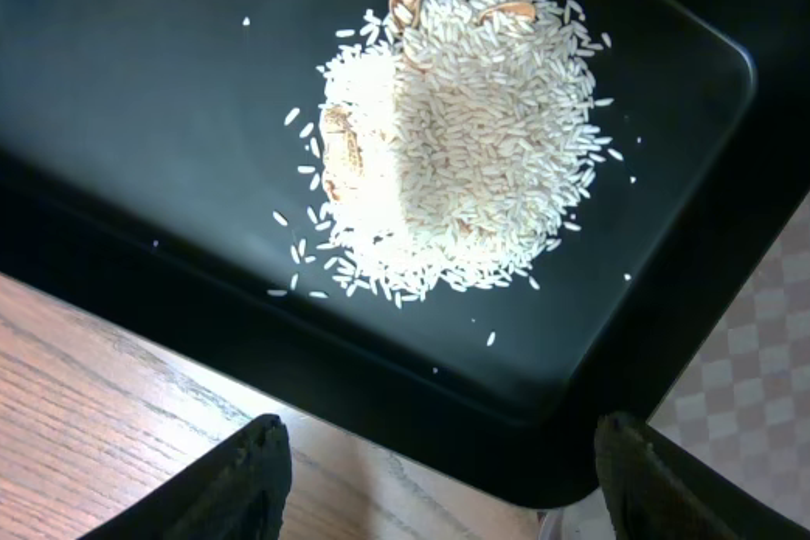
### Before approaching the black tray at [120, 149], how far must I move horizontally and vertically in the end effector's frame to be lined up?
11.2 cm left, then 3.0 cm up

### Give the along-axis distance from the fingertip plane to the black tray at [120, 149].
About 10.4 cm

